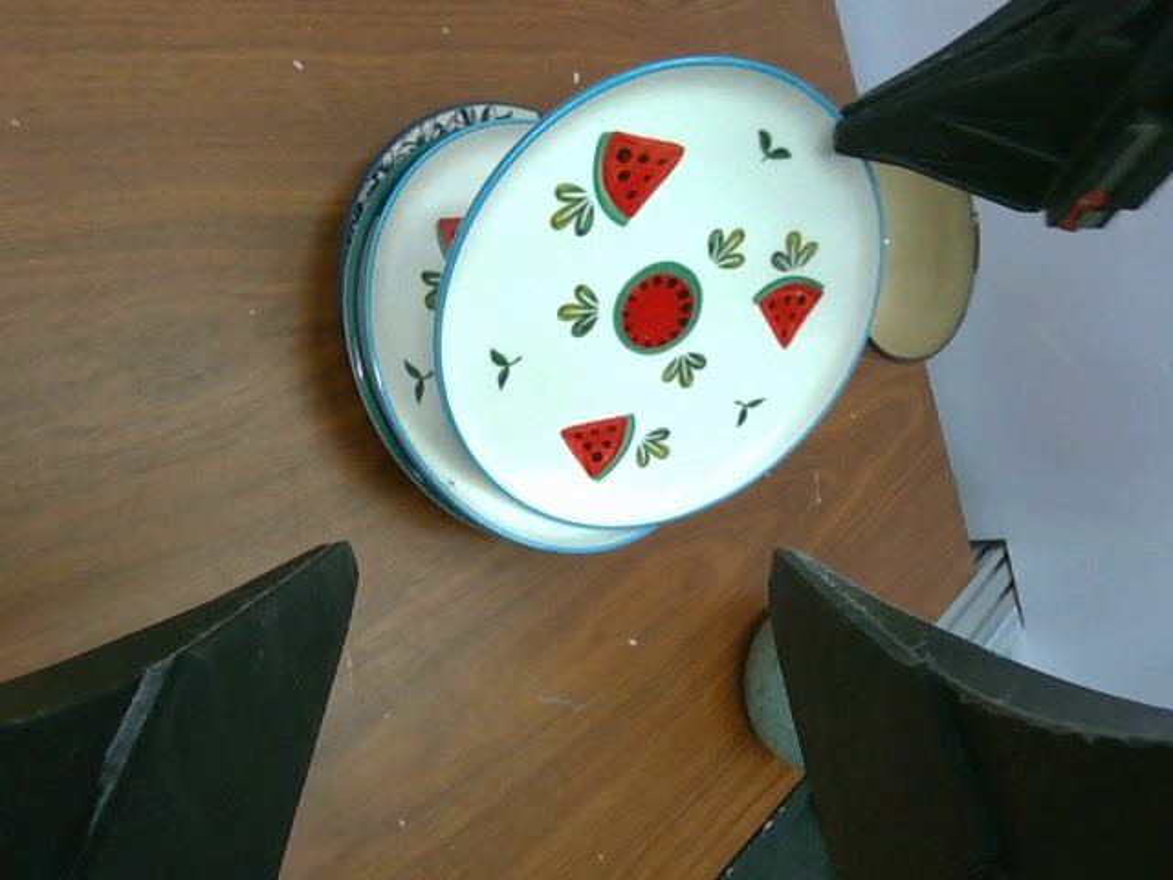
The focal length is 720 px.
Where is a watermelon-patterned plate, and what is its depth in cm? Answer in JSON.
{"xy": [666, 264], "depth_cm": 29.6}
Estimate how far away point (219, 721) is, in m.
0.094
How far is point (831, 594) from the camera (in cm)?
11.4
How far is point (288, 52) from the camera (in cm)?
30.9
